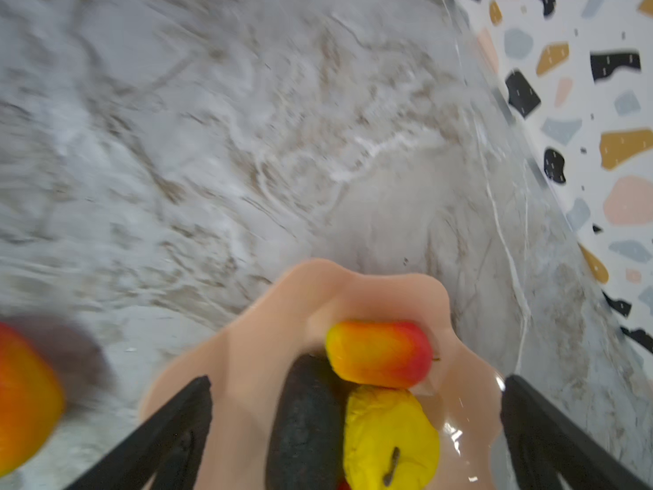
Operator: Select right or left: where are the gripper jaws relative to the salmon-pink fruit bowl at column 321, row 295 in the photo?
1) left
2) right
Robot: 2) right
Operator: Determine whether the mango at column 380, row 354 lies to the left or right of the gripper fingers in image coordinates.
1) left
2) right
Robot: 2) right
